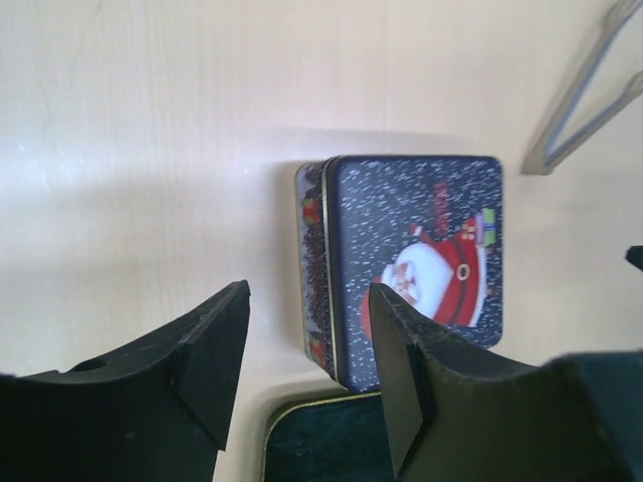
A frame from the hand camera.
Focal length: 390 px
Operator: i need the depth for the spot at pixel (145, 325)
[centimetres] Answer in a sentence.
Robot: The depth of the spot at pixel (145, 325) is 27.1 centimetres.
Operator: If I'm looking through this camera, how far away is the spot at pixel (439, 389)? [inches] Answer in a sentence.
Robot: Seen from the camera, the spot at pixel (439, 389) lies at a depth of 2.5 inches.
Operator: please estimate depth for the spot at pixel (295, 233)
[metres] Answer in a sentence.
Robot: Looking through the camera, the spot at pixel (295, 233) is about 0.315 metres away.
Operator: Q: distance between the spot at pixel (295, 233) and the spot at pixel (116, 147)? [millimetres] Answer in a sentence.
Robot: Measured point to point, the spot at pixel (295, 233) and the spot at pixel (116, 147) are 139 millimetres apart.
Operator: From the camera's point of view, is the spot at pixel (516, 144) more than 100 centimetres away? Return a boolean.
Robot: false
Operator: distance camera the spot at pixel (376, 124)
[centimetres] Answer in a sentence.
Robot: The spot at pixel (376, 124) appears at a camera distance of 33.7 centimetres.
